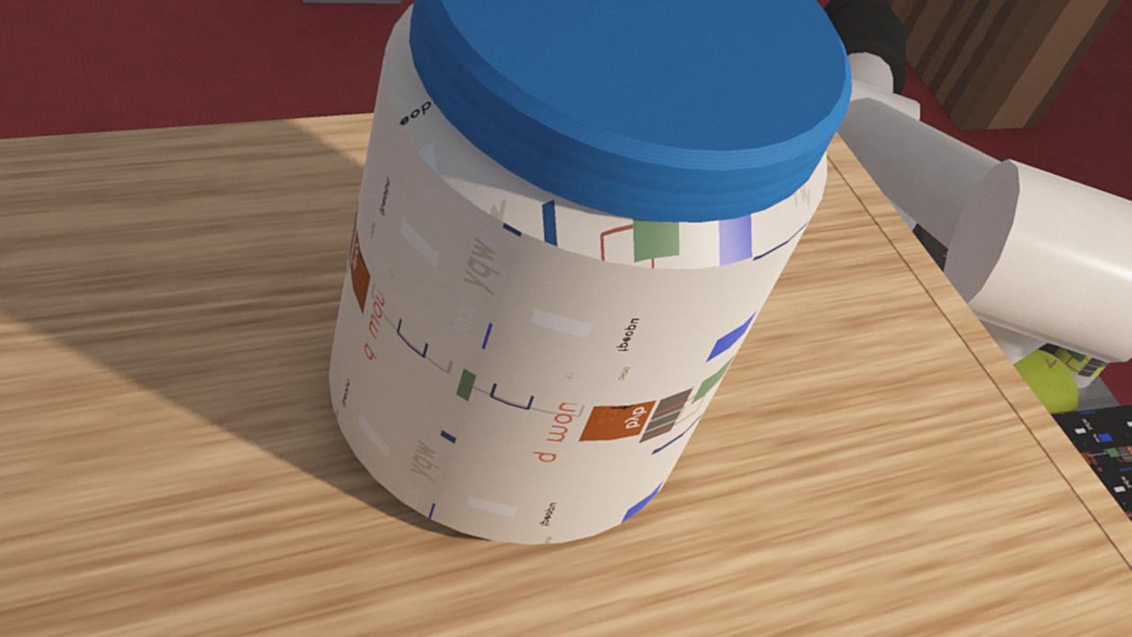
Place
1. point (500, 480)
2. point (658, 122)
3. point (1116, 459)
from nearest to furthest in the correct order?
point (658, 122) → point (500, 480) → point (1116, 459)

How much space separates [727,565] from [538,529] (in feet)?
0.153

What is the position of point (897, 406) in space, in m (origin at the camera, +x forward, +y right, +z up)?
(0.311, 0.084, -0.022)

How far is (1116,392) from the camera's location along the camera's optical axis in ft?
6.660

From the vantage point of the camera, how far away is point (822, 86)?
0.655ft

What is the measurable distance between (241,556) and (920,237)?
83.4 cm

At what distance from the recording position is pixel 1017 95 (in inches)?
94.57

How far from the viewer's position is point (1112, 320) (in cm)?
49.5

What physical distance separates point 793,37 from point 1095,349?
0.359 meters

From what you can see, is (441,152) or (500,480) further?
(500,480)

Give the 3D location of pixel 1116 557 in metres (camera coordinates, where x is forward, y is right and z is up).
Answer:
(0.296, 0.132, -0.058)

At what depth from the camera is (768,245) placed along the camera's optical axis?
200 millimetres

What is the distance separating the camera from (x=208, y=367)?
0.872 feet

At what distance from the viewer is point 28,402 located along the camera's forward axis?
0.817ft

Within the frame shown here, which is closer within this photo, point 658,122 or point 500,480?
point 658,122

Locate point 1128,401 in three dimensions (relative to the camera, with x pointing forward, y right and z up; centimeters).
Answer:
(202.3, 92.6, -13.6)

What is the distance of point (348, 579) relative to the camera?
0.241 metres

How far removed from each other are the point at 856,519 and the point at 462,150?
0.470 ft

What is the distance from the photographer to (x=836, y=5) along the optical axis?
104.5 centimetres

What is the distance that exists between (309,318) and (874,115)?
25.05 inches

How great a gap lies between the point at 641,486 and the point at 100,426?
0.110 metres

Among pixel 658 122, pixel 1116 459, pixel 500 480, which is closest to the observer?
pixel 658 122
